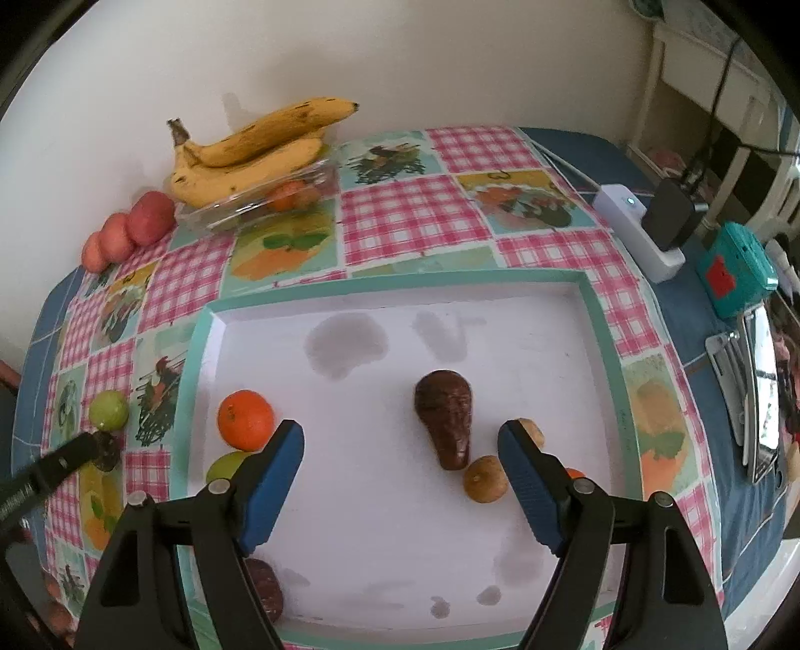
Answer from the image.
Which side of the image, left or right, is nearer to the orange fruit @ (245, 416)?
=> Left.
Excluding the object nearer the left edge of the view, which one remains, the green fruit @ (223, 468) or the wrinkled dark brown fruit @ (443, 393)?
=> The wrinkled dark brown fruit.
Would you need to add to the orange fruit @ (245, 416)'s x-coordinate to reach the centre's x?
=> Yes.
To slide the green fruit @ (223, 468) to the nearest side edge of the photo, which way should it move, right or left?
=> Left.
